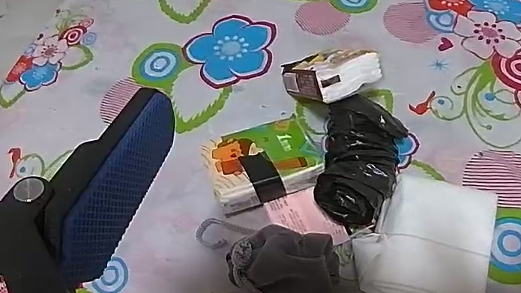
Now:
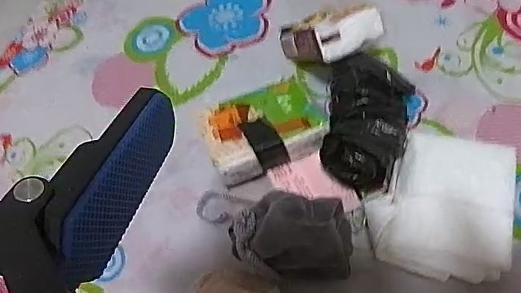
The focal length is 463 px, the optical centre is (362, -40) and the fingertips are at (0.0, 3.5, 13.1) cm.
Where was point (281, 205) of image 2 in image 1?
[276, 239]
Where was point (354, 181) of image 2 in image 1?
[345, 219]
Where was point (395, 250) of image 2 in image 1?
[378, 284]
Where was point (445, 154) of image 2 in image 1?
[431, 197]
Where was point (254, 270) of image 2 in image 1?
out of view
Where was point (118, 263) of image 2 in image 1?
[121, 278]
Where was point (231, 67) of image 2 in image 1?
[234, 99]
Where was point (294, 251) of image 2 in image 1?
[287, 281]
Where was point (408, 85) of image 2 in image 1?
[401, 128]
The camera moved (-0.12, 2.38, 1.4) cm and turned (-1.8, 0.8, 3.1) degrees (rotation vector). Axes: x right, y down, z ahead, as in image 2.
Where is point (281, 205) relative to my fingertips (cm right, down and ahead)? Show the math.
In image 1: (276, 239)
Lens distortion: too large to triangulate
Estimated depth ≈ 18.3 cm
Right of the camera ≈ -3.6 cm
Down from the camera ≈ 10.9 cm
From the fingertips = (right, down, depth) − fingertips = (-3.6, 10.9, 18.3) − (0.0, 3.5, 13.1) = (-3.6, 7.4, 5.2) cm
Is that point where the fingertips would close? no
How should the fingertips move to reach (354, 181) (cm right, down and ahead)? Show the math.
In image 1: (345, 219)
Lens distortion: too large to triangulate
Estimated depth ≈ 22.0 cm
Right of the camera ≈ -0.4 cm
Down from the camera ≈ 11.5 cm
From the fingertips = (right, down, depth) − fingertips = (-0.4, 11.5, 22.0) − (0.0, 3.5, 13.1) = (-0.4, 8.0, 8.9) cm
Is that point where the fingertips would close? no
